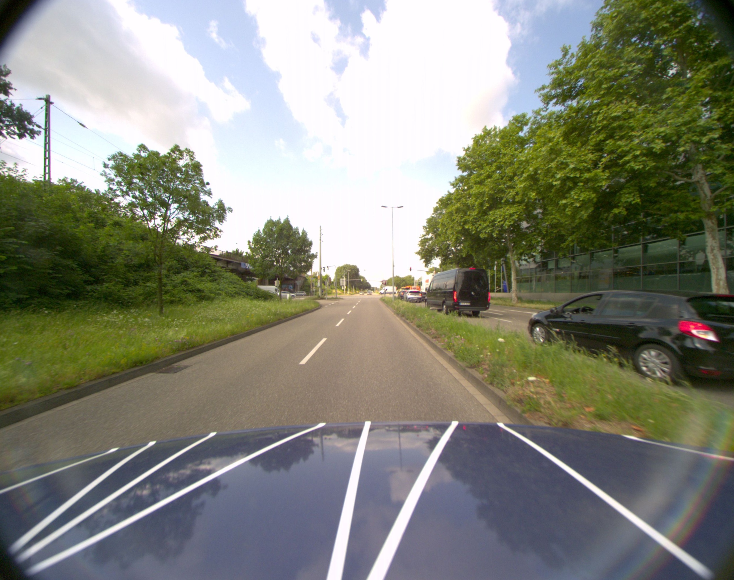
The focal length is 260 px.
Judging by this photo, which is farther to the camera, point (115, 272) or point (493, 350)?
point (115, 272)

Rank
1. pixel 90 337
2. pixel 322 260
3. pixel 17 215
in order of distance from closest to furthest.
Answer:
pixel 90 337
pixel 17 215
pixel 322 260

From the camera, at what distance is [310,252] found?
26.0m

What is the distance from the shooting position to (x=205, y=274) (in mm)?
22603

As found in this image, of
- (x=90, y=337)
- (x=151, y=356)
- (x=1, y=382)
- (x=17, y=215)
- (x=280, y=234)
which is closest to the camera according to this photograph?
(x=1, y=382)

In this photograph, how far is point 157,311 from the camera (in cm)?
1098

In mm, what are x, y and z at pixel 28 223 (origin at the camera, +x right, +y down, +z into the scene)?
(-12184, -2481, 9242)

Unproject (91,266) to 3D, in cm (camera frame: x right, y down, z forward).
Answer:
(-1310, -124, 1219)

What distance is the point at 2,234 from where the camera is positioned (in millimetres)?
9036

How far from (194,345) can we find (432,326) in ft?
23.1

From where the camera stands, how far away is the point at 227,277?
24.1 metres

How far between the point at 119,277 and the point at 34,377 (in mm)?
11629

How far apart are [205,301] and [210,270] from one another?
812 cm

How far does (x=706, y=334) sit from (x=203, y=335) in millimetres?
10984

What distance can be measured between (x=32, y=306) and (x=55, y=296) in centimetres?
72

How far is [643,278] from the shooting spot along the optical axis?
7104 centimetres

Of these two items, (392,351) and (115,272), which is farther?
(115,272)

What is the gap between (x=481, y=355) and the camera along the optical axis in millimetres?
5052

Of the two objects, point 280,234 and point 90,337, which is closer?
point 90,337

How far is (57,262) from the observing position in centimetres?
1028

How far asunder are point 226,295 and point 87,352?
15511 millimetres

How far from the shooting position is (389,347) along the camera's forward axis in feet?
26.0

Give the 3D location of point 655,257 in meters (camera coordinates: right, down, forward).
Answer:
(32.39, -4.05, 29.04)
